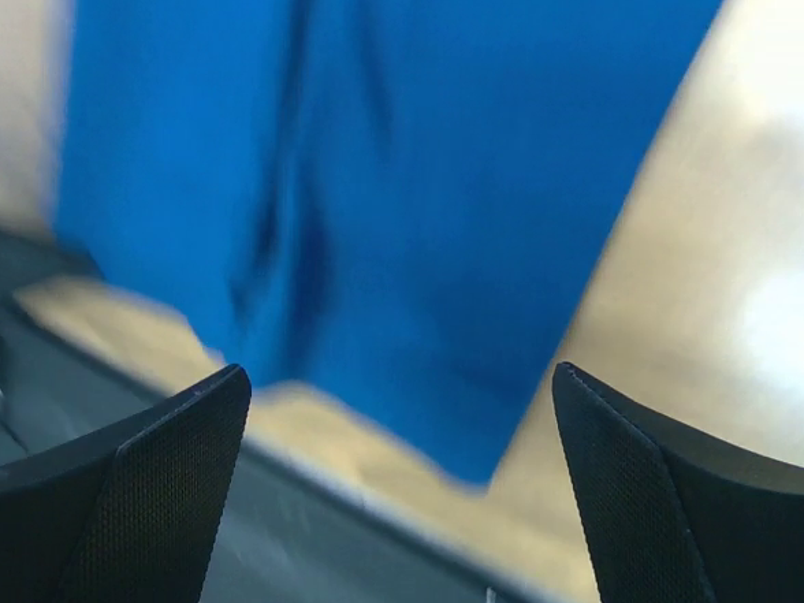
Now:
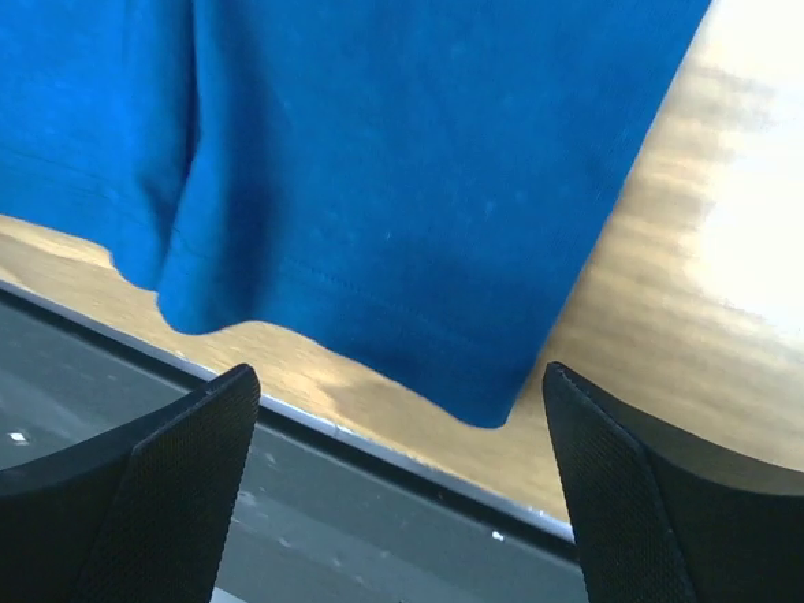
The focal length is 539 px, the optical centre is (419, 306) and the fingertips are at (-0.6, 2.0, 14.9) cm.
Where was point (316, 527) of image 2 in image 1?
[338, 588]
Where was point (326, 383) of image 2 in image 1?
[355, 454]
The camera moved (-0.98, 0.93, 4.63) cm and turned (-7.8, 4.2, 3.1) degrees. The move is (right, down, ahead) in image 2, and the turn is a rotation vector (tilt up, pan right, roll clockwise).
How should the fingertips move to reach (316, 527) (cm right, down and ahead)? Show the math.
Match in image 1: (338, 588)
Lens distortion: small, but the parallax is too slight for a reliable depth
Estimated depth: about 22.4 cm
Right of the camera = (x - centre x) * depth / focal length = (316 - 419) * 22.4 / 539 = -4.3 cm
Down from the camera = (y - centre y) * depth / focal length = (527 - 306) * 22.4 / 539 = 9.2 cm
Offset = (right, down, depth) - fingertips = (-4.3, 9.2, 22.4) - (-0.6, 2.0, 14.9) = (-3.7, 7.2, 7.5) cm
Between the fingers? no
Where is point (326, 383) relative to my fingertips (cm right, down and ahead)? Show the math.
Match in image 1: (355, 454)
Lens distortion: small
Corrected for the turn = (355, 454) rotated by (7.8, -4.2, -3.1) degrees = (323, 383)
Parallax in x = 323 - 326 = -3 px, too small to triangulate
Estimated depth: about 18.9 cm
Right of the camera = (x - centre x) * depth / focal length = (326 - 419) * 18.9 / 539 = -3.3 cm
Down from the camera = (y - centre y) * depth / focal length = (383 - 306) * 18.9 / 539 = 2.7 cm
Offset = (right, down, depth) - fingertips = (-3.3, 2.7, 18.9) - (-0.6, 2.0, 14.9) = (-2.7, 0.7, 4.0) cm
Between the fingers? no
